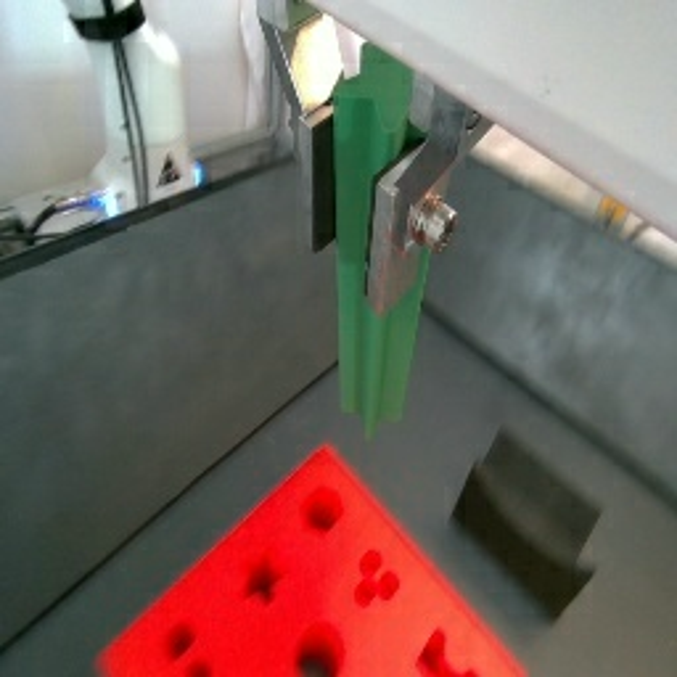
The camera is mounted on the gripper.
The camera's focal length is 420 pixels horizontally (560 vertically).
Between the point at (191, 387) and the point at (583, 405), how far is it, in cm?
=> 50.4 centimetres
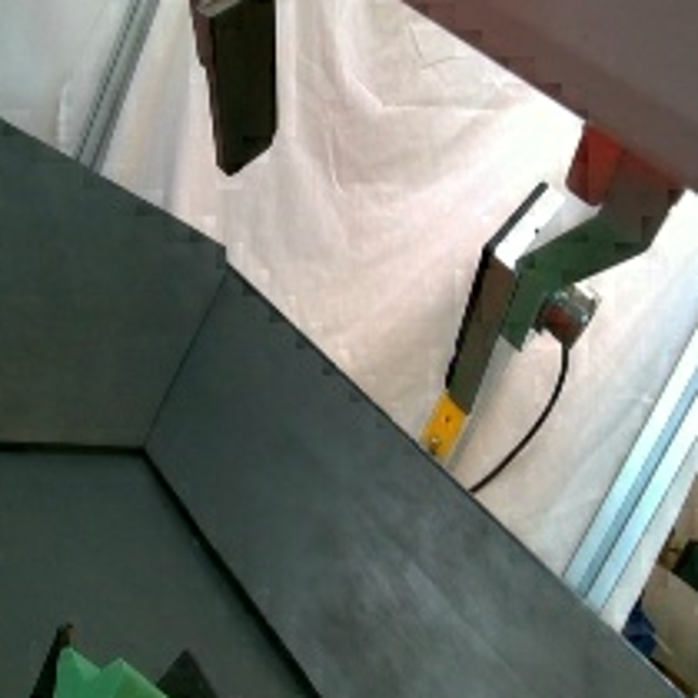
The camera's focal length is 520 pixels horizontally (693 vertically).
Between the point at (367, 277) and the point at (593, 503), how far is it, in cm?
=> 34.1 centimetres
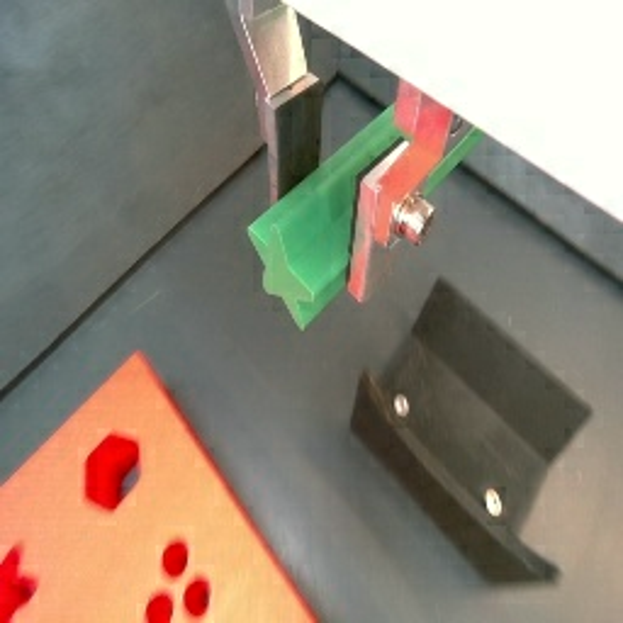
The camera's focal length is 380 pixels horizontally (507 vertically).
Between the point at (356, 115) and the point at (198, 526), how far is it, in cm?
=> 33.9 centimetres
